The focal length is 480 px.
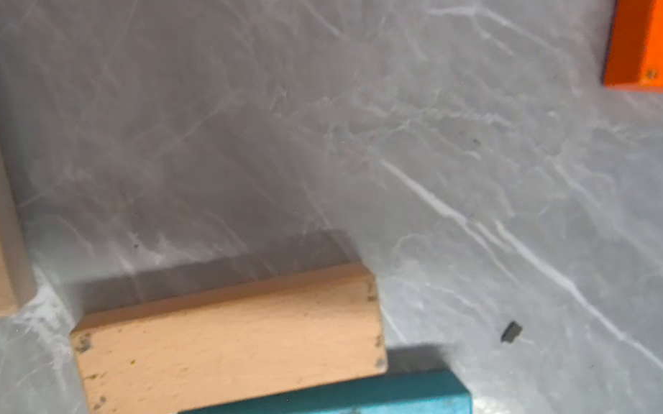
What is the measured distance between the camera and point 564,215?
0.163 meters

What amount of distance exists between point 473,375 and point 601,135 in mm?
80

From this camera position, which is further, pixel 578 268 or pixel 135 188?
pixel 578 268

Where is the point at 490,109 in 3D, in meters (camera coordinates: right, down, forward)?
(0.045, -0.026, 0.154)

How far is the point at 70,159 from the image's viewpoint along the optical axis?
13.2cm

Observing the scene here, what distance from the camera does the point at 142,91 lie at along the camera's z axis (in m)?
0.134

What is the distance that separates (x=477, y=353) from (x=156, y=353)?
10.3cm

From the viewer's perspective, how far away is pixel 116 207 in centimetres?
13.7

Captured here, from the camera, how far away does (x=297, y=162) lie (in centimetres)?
14.5

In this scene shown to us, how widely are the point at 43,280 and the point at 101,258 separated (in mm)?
19

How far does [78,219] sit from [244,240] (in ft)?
0.165

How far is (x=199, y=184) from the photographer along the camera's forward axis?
0.141 metres

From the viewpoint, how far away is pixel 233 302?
134mm

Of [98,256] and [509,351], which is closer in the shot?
[98,256]

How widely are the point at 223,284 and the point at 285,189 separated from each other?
34mm

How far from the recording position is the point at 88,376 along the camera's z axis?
0.128m

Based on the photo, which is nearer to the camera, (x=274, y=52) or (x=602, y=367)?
(x=274, y=52)

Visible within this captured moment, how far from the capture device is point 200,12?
0.134 metres

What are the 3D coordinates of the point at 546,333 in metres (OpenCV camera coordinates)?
(0.068, 0.039, 0.168)

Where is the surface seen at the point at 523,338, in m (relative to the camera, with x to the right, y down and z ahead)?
(0.060, 0.041, 0.167)

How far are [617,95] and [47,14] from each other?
167mm
